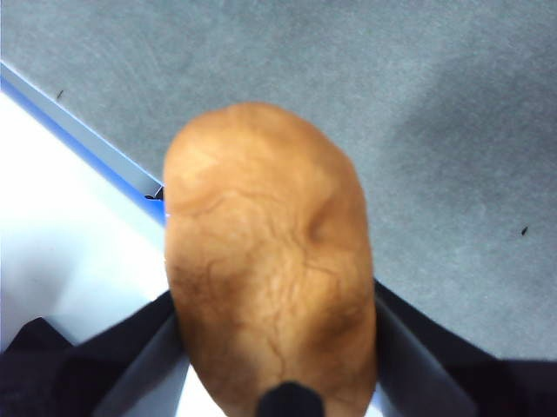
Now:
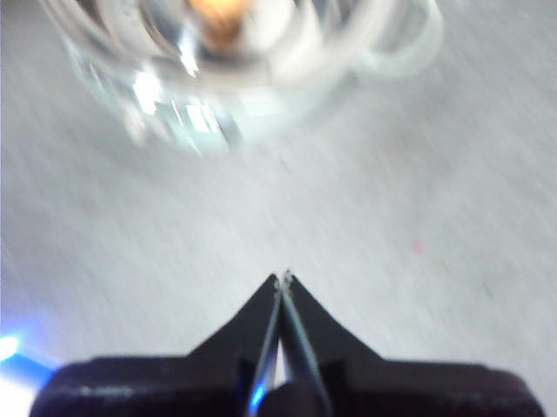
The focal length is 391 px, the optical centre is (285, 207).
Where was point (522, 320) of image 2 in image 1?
out of view
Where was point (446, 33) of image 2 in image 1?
out of view
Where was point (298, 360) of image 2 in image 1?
on the gripper
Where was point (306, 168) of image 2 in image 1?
out of view
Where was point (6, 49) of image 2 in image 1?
out of view
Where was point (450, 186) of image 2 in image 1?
out of view
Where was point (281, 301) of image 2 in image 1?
on the gripper
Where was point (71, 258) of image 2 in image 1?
[223, 84]
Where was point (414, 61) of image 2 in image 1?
out of view
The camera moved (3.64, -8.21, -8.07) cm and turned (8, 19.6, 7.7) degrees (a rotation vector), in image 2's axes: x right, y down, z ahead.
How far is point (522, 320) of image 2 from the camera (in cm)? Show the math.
Same point in image 1: out of view, so can't triangulate
Estimated depth ≈ 41.1 cm
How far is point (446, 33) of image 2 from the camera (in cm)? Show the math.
Same point in image 1: out of view, so can't triangulate
Estimated depth ≈ 40.3 cm
